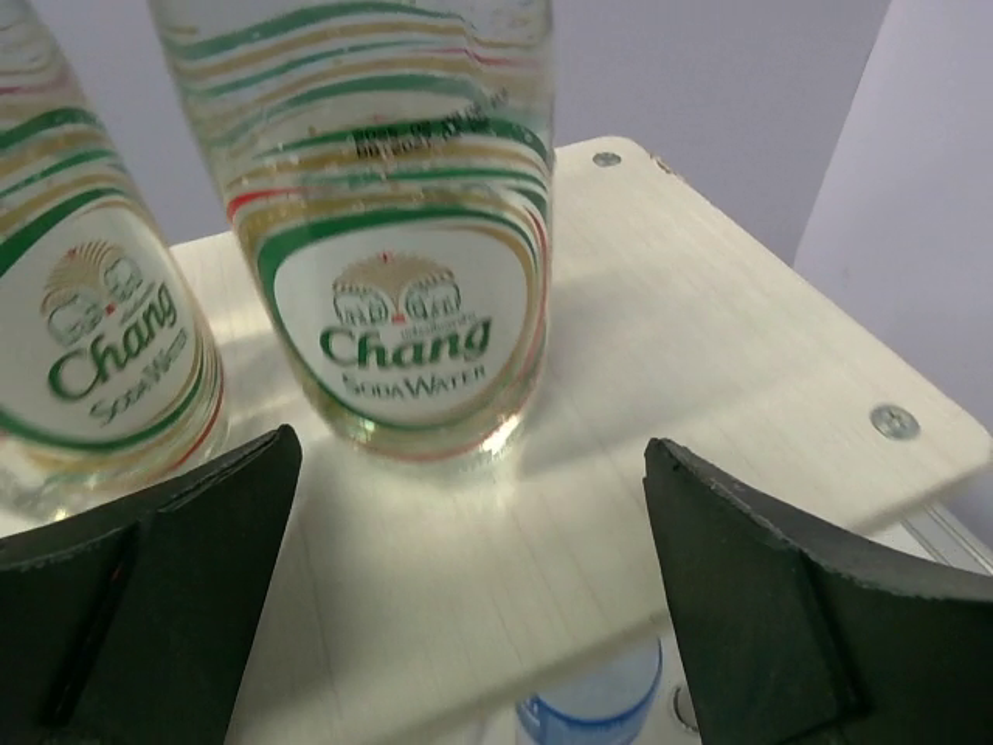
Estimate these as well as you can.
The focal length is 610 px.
Is the bottle @ column 374, row 135 located at the right of the gripper, in this picture?
Options: No | Yes
No
Let me know the depth of the bottle @ column 374, row 135.
Options: 90 millimeters | 319 millimeters | 210 millimeters | 138 millimeters
90 millimeters
